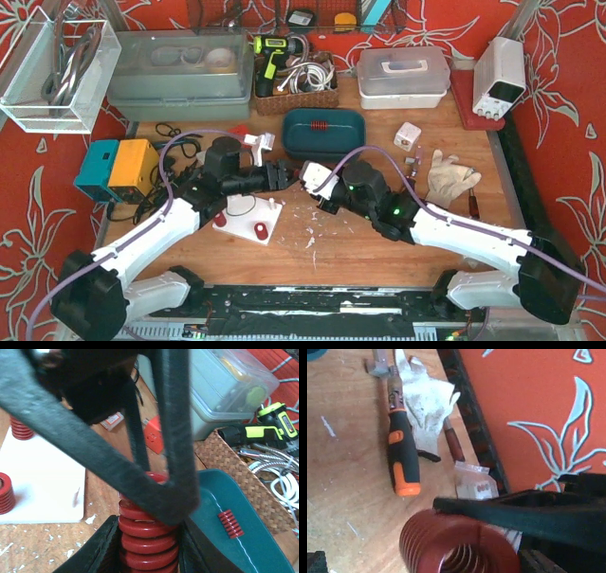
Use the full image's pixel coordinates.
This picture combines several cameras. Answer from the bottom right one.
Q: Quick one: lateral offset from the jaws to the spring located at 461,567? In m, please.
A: Right by 0.013 metres.
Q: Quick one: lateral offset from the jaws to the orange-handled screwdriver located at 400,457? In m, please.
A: Left by 0.027 metres.
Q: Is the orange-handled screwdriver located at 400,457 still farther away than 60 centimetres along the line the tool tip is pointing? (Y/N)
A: N.
